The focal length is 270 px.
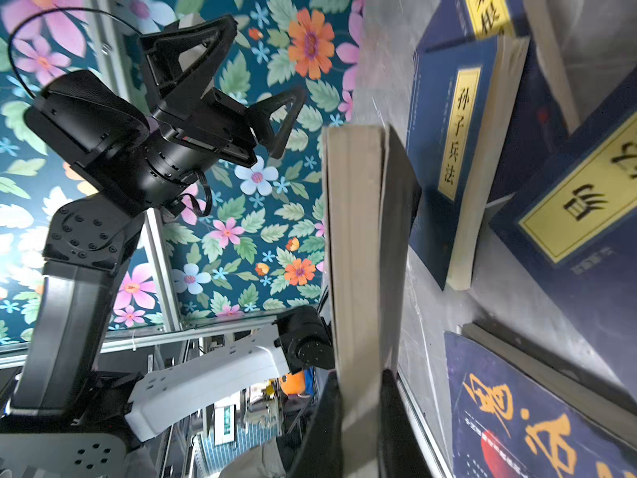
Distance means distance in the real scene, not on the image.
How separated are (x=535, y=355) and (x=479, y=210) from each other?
10.7 cm

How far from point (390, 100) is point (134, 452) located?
21.01 inches

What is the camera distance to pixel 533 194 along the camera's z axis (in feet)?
0.475

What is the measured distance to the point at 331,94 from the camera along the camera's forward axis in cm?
56.6

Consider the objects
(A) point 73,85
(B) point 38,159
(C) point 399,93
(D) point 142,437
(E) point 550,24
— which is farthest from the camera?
(B) point 38,159

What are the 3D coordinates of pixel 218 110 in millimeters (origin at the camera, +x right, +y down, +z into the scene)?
(-101, -127, 296)

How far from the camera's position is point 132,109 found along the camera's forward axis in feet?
0.990

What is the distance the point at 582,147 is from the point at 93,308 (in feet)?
1.404

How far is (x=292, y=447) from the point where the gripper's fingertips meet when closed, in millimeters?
3105

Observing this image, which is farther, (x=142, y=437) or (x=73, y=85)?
(x=142, y=437)

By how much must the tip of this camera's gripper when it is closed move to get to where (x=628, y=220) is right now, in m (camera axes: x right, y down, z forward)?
(0.136, -0.056, 0.014)

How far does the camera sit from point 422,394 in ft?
1.052

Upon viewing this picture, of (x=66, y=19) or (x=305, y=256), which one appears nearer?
(x=66, y=19)

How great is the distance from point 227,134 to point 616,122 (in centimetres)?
28.9

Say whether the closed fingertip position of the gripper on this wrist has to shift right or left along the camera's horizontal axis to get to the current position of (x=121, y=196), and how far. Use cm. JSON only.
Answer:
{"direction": "left", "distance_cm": 20.9}

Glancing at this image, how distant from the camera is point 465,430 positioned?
0.227 metres

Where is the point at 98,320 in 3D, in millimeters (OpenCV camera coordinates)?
(-228, 80, 326)

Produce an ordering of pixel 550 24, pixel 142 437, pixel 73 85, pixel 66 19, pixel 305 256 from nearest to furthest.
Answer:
pixel 550 24 → pixel 73 85 → pixel 142 437 → pixel 66 19 → pixel 305 256

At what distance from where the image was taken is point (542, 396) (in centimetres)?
15.2

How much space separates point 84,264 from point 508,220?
0.379m

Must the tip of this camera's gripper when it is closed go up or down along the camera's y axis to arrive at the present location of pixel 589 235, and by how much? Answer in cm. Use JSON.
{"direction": "up", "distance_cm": 4.9}

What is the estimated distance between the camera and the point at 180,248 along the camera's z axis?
679 mm

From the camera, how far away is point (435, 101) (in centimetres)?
23.4

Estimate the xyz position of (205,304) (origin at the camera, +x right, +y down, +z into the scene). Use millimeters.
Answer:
(-291, 162, 772)

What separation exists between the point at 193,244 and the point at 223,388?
1.243 ft

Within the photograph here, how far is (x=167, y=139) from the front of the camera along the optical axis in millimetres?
247

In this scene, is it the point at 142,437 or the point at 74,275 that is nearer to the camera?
the point at 74,275
